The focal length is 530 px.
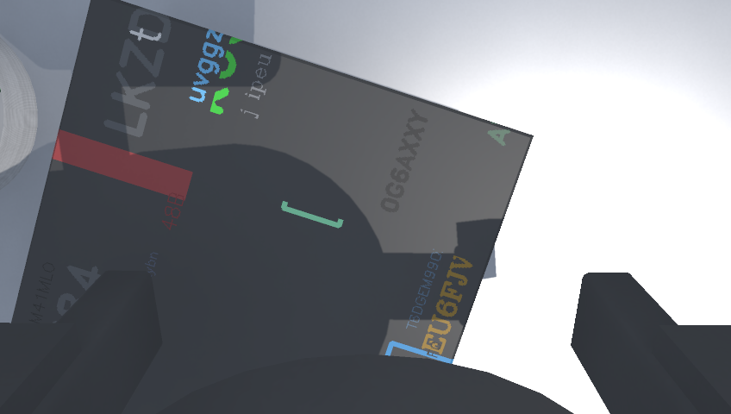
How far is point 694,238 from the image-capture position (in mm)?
161

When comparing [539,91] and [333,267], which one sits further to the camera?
[539,91]

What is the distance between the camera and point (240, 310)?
0.129m

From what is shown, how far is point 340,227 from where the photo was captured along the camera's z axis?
126mm

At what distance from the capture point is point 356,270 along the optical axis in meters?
0.127

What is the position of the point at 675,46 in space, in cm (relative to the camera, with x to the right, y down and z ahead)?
(9.0, -4.7, 15.4)

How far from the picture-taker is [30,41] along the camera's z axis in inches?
6.15

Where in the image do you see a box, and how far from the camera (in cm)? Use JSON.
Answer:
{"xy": [262, 203], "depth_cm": 12.6}

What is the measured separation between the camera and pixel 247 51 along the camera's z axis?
0.399 feet

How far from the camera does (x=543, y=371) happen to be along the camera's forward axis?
167 millimetres

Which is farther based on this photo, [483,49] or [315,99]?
[483,49]

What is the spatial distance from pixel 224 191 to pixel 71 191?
3.6 cm

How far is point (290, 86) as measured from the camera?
0.402 feet

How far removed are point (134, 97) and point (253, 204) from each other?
1.44 inches

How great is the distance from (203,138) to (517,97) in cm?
9.0

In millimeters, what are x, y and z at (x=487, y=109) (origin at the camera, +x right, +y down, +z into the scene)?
(36, -29, 157)

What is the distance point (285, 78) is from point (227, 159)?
0.023 metres
